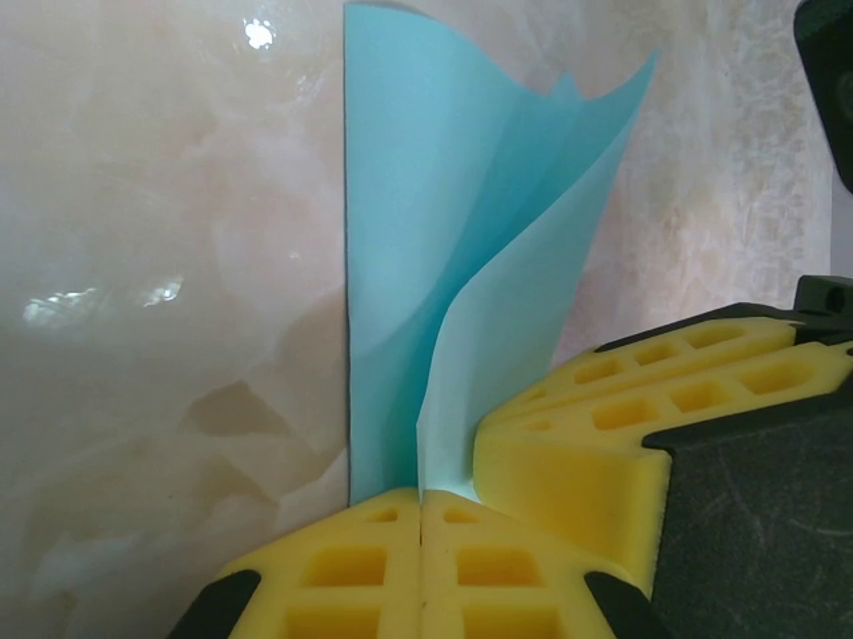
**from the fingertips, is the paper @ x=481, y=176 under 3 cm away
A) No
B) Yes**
A)

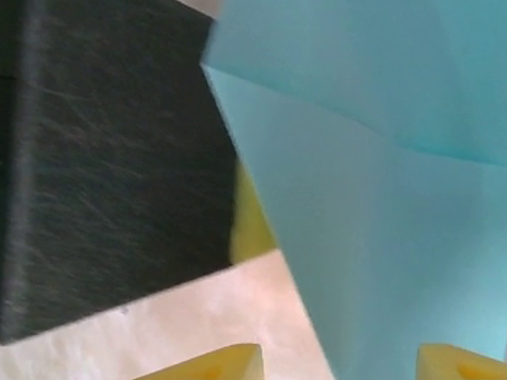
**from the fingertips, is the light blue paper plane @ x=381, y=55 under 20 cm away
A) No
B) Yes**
B)

